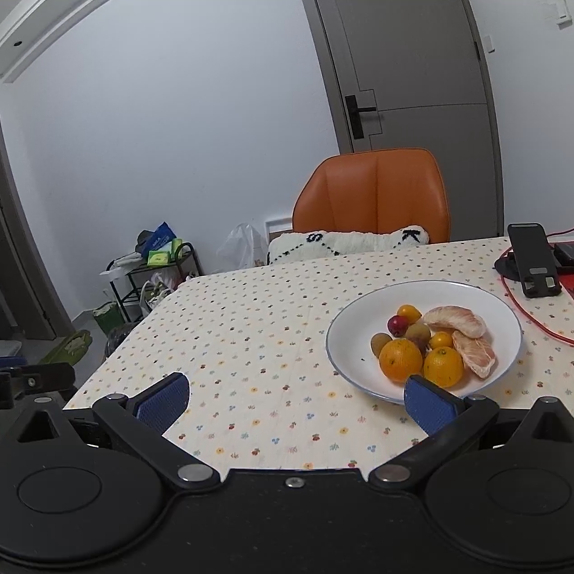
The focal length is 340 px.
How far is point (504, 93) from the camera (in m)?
1.18
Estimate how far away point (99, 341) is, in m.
2.21
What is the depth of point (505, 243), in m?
0.53
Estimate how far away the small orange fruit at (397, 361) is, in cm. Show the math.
Real span: about 3.9 cm
Opposite edges: (382, 371), (417, 348)
Span in pixels = sqrt((417 - 382)^2 + (371 - 348)^2) = 42 px
Depth = focal length * real span / span in pixels = 340 * 3.9 / 42 = 31.6 cm
